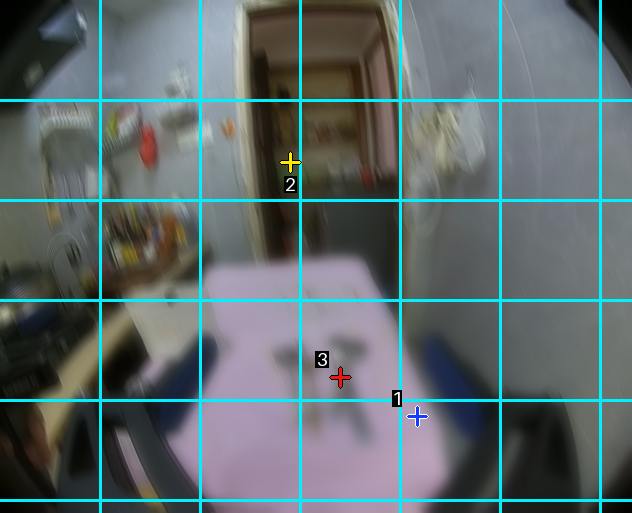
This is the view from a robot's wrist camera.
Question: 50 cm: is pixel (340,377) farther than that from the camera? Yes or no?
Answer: no

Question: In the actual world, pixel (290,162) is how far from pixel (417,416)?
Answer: 228.9 cm

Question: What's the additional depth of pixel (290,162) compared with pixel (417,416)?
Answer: 191.9 cm

